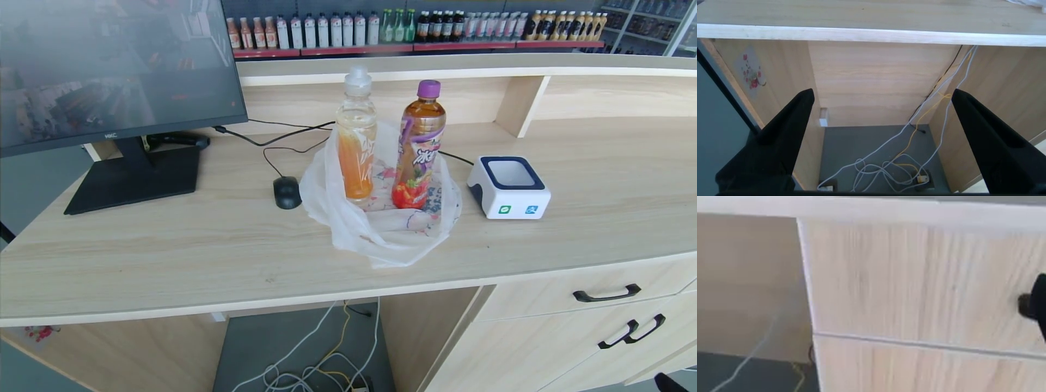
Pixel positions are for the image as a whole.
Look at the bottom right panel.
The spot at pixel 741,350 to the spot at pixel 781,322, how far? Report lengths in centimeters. roughly 22.8cm
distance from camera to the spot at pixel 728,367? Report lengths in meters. roughly 1.371m
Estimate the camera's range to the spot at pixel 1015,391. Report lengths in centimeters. roughly 40.4cm
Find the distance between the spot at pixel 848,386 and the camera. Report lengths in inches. roughly 16.9in
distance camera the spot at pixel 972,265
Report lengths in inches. roughly 11.5in
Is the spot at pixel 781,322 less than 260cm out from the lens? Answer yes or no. yes
